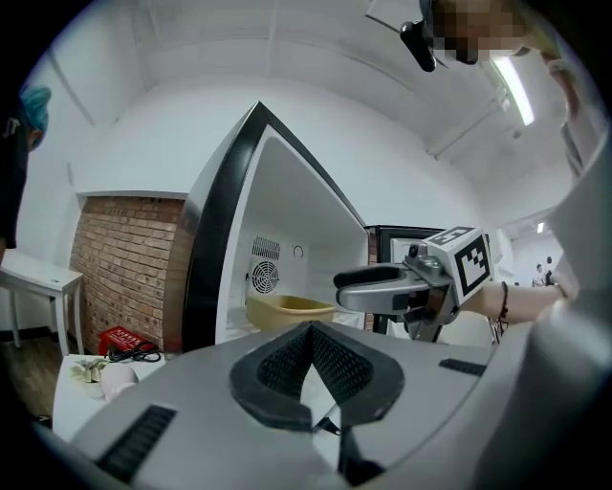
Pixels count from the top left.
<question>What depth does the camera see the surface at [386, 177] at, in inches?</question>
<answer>Its depth is about 40.6 in.</answer>
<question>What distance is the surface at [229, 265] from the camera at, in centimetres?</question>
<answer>That's 9.2 cm.</answer>
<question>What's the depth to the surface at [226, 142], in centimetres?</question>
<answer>The camera is 11.8 cm from the surface at [226, 142].</answer>
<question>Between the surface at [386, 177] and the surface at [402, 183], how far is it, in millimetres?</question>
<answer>About 185 mm, straight-line.</answer>
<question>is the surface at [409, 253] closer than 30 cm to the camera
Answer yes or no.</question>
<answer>Yes.</answer>
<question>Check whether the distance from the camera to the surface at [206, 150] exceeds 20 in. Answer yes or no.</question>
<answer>Yes.</answer>
